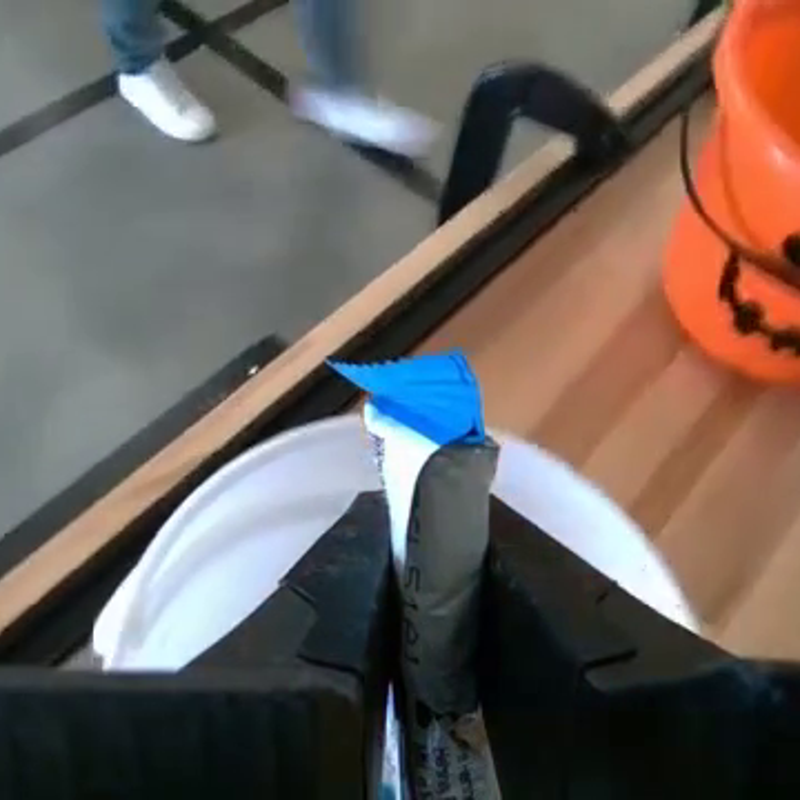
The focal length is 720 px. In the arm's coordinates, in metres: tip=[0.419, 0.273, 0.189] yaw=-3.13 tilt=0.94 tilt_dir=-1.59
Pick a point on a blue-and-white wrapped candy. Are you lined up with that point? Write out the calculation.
Blue-and-white wrapped candy: at (421, 412)
Where the gripper would land if it went straight down: (431, 531)
Gap right in the picture ≈ -0.005 m
Gap up in the picture ≈ 0.002 m
Picture right, in the arm's axes = (cos(yaw), sin(yaw)) = (cos(-3.13), sin(-3.13)) = (-1.000, -0.012)
Picture up, in the arm's axes = (-sin(yaw), cos(yaw)) = (0.012, -1.000)
Move = gap right × picture right + gap up × picture up = -0.005 × (-1.000, -0.012) + 0.002 × (0.012, -1.000) = (0.005, -0.002) m
Target = tip + move = (0.419, 0.273) + (0.005, -0.002) = (0.424, 0.271) m
Distance to move = √(0.005² + (-0.002)²) = 0.005 m
Lined up (within 0.02 m)? 0.005 < 0.02, so yes
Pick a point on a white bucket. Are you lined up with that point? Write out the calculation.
White bucket: at (205, 556)
Where the gripper would land if it went straight down: (431, 531)
Gap right in the picture ≈ -0.052 m
Gap up in the picture ≈ 0.034 m, ignoring height (the point only appears below the landing spot because of the viewpoint)
Picture right, in the arm's axes = (cos(yaw), sin(yaw)) = (cos(-3.13), sin(-3.13)) = (-1.000, -0.012)
Picture up, in the arm's axes = (-sin(yaw), cos(yaw)) = (0.012, -1.000)
Move = gap right × picture right + gap up × picture up = -0.052 × (-1.000, -0.012) + 0.034 × (0.012, -1.000) = (0.052, -0.033) m
Target = tip + move = (0.419, 0.273) + (0.052, -0.033) = (0.471, 0.240) m
Distance to move = √(0.052² + (-0.033)²) = 0.062 m
Lined up (within 0.02 m)? 0.062 ≥ 0.02, so no
